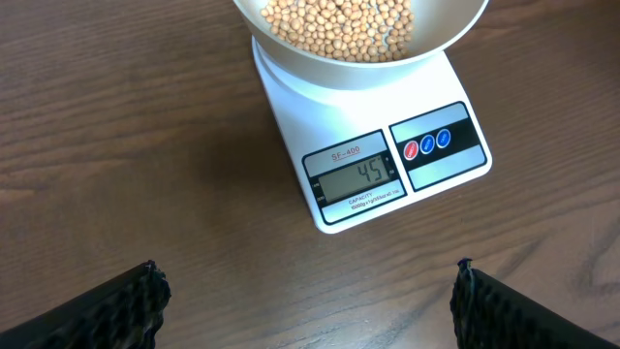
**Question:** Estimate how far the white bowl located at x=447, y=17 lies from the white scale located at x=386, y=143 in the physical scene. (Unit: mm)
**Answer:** 96 mm

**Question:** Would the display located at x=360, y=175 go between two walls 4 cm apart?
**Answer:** yes

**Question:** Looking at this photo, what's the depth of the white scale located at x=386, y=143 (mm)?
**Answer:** 244 mm

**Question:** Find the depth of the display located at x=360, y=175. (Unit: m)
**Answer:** 0.239 m

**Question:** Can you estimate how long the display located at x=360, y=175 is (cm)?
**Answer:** 5.1 cm

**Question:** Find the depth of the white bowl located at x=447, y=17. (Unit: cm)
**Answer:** 21.4 cm

